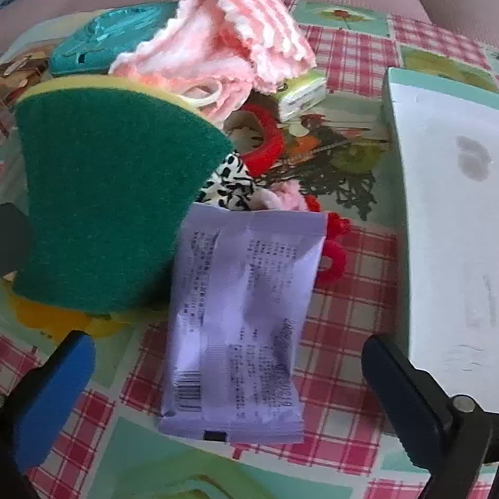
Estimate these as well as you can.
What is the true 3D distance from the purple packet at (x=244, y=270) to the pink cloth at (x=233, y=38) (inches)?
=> ~4.8 inches
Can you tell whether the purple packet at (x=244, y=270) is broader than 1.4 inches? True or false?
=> true
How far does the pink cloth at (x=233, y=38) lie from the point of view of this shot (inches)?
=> ~5.9 inches
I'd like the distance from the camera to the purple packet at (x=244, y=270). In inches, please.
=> ~4.9 inches
